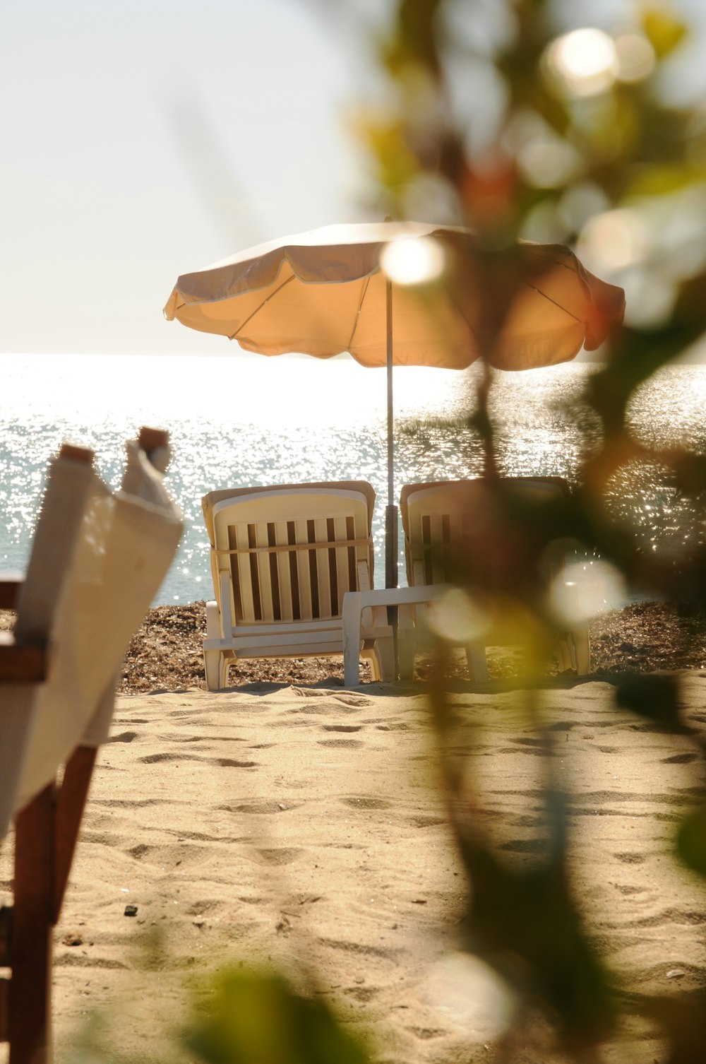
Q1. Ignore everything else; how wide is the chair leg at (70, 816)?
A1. approximately 4 cm

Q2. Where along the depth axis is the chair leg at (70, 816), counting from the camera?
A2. approximately 238 cm

